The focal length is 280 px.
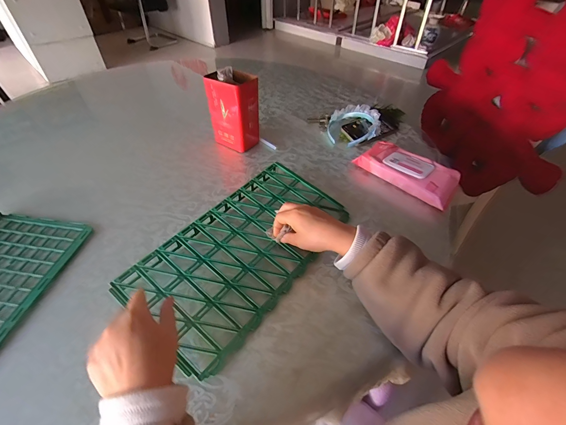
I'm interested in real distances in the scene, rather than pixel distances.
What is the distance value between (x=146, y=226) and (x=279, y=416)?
1.230 ft

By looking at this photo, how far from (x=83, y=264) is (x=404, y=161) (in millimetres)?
628

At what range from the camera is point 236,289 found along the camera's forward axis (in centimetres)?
42.9

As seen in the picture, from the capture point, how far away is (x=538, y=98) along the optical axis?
0.853 metres

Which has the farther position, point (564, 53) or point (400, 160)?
point (564, 53)

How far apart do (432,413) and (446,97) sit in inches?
40.50

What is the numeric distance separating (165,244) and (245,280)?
0.464ft

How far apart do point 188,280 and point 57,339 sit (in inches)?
7.11

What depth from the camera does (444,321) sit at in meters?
0.340

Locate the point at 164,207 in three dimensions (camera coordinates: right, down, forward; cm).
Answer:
(-23.0, -0.9, 55.5)

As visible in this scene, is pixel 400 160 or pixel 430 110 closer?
pixel 400 160

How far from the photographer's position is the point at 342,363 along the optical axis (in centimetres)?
38.1

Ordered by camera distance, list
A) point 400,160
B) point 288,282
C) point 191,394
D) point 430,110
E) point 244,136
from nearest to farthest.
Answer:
point 191,394, point 288,282, point 400,160, point 244,136, point 430,110

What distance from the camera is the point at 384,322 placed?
382 millimetres

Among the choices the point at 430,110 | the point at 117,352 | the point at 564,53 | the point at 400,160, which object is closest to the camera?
the point at 117,352

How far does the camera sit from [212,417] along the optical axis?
335mm

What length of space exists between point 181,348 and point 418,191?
50.1 centimetres

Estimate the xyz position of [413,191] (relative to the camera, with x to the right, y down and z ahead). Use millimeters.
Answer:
(267, -42, 580)

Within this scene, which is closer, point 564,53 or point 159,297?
point 159,297

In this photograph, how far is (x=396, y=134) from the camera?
75.1 cm

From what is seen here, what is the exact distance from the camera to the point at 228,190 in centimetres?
59.3

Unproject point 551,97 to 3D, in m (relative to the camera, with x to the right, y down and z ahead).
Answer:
(0.772, -0.330, 0.818)

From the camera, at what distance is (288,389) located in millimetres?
356
